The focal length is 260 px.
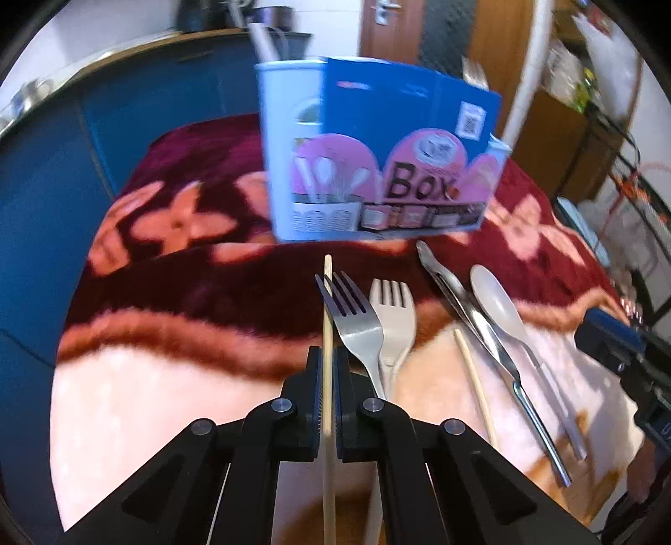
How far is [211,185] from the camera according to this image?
0.218m

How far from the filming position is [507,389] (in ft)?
0.389

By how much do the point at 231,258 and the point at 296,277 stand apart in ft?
0.155

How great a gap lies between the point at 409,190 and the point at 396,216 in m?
0.022

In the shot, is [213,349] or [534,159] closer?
[213,349]

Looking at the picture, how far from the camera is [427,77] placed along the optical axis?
99 millimetres

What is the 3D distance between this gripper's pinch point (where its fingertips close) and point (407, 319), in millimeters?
47

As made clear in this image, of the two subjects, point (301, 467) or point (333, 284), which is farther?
point (333, 284)

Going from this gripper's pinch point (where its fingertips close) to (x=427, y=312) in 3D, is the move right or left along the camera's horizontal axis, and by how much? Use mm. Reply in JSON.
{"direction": "right", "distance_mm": 59}

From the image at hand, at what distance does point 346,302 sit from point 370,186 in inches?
2.86

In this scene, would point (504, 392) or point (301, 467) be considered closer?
point (301, 467)

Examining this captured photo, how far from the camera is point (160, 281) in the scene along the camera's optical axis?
149 millimetres

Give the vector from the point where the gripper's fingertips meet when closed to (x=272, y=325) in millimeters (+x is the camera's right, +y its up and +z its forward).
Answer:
(-31, 14, 6)

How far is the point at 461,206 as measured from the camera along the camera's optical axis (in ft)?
0.578

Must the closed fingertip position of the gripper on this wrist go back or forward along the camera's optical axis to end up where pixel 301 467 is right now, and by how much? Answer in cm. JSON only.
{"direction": "back", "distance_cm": 3.3}

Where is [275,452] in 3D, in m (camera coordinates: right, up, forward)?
(-0.016, -0.049, 0.064)

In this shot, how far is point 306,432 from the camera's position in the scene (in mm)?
70

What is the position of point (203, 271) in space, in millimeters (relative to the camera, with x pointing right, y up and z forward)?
(-83, 10, 155)

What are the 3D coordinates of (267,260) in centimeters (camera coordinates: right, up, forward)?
(-4.0, 1.7, 16.3)

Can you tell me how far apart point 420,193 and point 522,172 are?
0.998 ft

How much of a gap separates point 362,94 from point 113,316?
0.680 feet

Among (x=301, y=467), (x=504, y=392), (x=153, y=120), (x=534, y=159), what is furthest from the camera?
(x=534, y=159)

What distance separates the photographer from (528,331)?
14.1 cm

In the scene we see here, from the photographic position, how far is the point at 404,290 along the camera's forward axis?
0.506 feet

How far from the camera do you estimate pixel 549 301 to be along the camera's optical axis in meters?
0.157

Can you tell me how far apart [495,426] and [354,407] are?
9.7 centimetres

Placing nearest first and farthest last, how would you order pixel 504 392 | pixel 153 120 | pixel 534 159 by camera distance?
pixel 504 392, pixel 153 120, pixel 534 159
